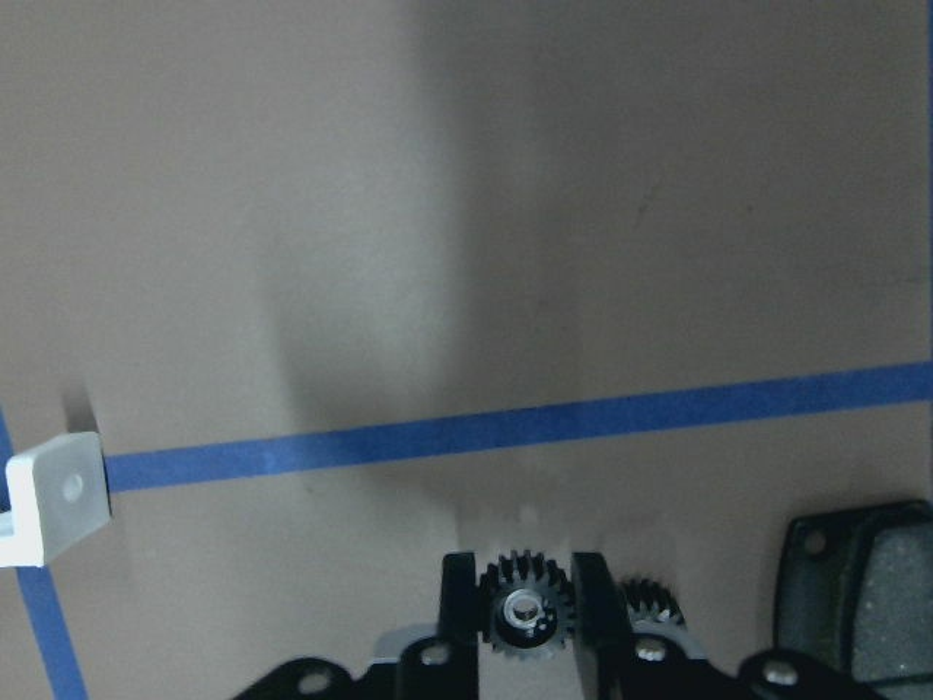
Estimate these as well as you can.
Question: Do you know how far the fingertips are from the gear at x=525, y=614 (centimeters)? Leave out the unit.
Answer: 1.2

